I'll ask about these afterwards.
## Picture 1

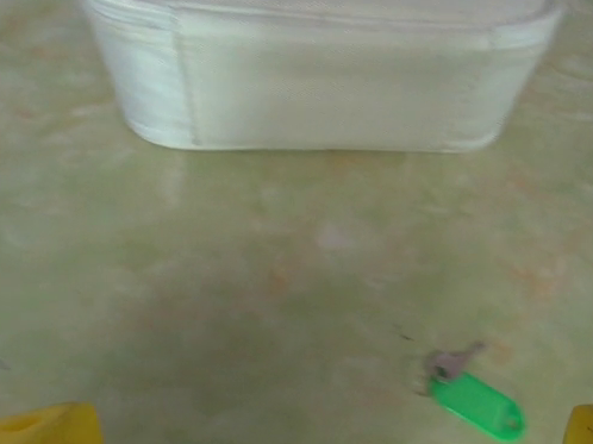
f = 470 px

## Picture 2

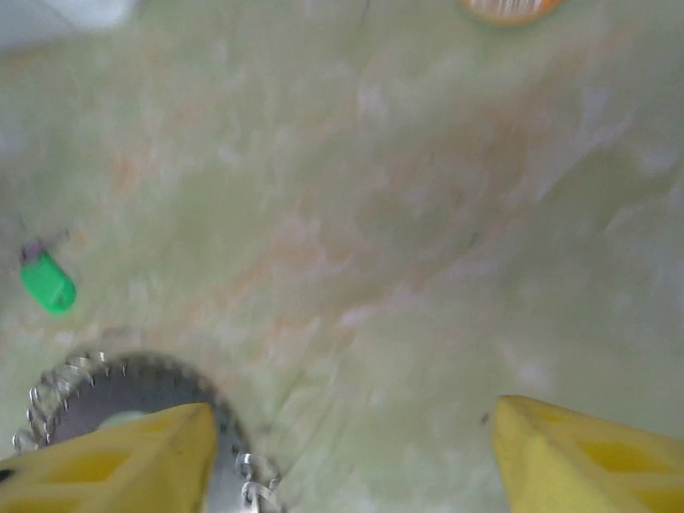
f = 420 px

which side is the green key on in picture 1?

right

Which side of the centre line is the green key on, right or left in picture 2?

left

